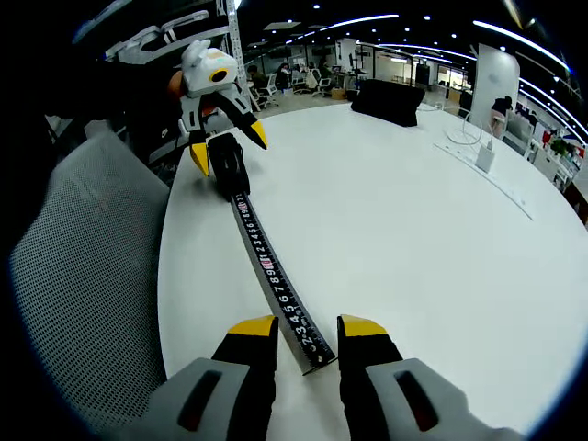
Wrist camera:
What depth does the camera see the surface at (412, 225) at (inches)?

7.9

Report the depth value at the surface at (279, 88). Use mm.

4195

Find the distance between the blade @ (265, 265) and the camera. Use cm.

17.7

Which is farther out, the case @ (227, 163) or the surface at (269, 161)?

surface at (269, 161)

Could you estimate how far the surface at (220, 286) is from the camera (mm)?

175

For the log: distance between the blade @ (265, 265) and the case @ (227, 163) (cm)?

15.1

